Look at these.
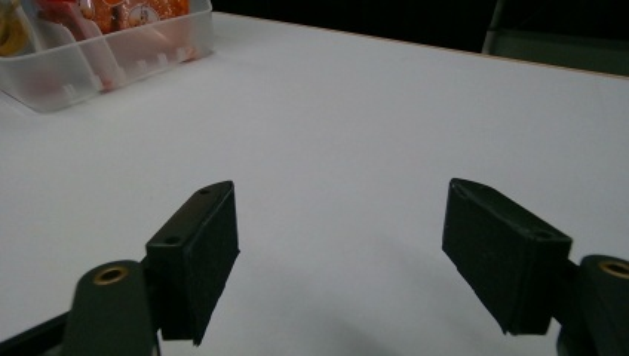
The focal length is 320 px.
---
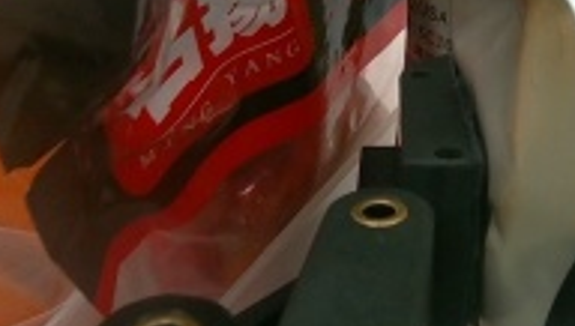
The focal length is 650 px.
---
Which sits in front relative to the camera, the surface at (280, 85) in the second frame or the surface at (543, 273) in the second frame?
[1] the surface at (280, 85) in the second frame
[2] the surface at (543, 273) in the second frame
[2]
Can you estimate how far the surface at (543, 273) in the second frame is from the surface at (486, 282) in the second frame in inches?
0.3 inches
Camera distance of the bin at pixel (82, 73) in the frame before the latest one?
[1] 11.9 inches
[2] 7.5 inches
[1]
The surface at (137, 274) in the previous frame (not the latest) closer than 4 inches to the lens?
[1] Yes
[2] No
[1]
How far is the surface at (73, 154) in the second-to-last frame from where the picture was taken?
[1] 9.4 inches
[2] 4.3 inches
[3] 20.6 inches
[1]
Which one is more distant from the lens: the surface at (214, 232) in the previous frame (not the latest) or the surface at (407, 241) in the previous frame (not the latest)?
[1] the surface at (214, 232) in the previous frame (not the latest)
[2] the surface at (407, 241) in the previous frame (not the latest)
[2]
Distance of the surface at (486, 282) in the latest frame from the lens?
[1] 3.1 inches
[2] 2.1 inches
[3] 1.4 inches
[1]
